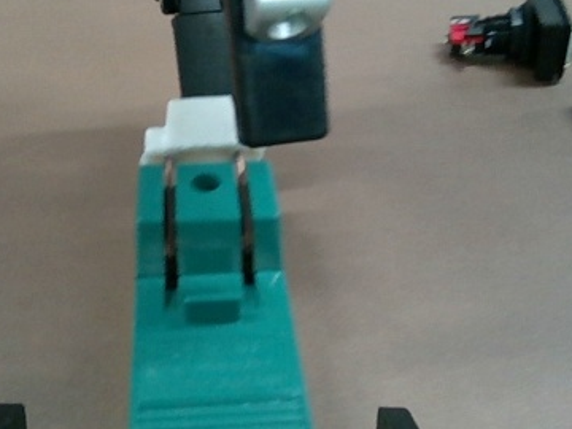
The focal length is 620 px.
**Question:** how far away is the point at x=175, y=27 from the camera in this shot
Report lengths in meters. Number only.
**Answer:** 0.218

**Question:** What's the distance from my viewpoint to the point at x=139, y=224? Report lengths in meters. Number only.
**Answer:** 0.171

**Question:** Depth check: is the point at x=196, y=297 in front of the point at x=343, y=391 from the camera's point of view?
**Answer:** Yes

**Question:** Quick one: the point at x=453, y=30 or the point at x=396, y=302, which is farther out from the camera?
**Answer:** point at x=453, y=30

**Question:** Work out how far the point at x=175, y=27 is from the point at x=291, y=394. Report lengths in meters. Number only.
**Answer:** 0.136

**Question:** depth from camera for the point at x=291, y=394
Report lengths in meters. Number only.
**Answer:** 0.152

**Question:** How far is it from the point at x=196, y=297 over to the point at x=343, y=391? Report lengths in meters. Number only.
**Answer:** 0.058

